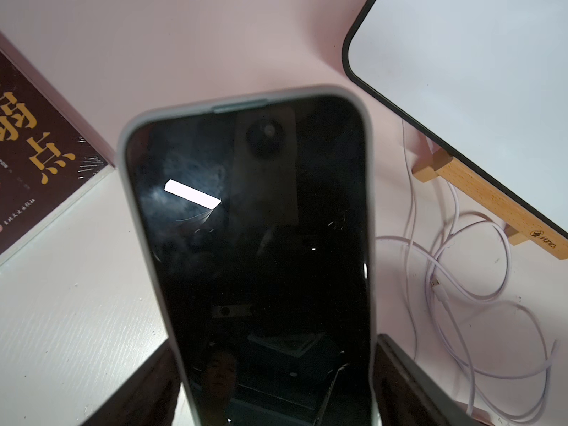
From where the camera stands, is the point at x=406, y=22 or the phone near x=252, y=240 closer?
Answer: The phone near x=252, y=240, it seems.
